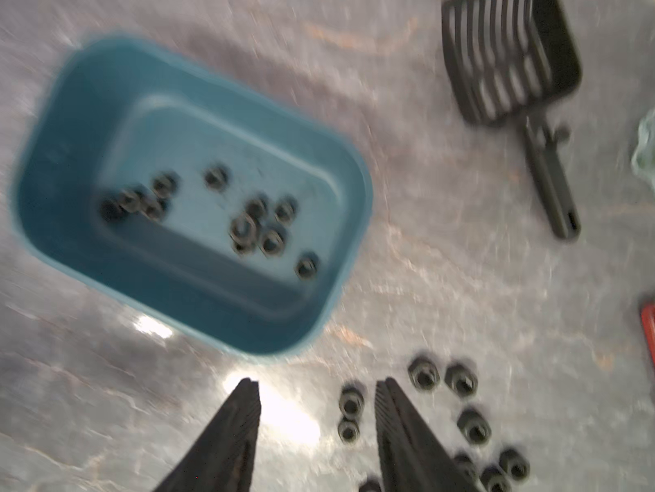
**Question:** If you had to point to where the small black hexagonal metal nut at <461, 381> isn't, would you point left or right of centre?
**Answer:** Left

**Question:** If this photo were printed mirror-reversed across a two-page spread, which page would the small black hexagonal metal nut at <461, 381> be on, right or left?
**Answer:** Left

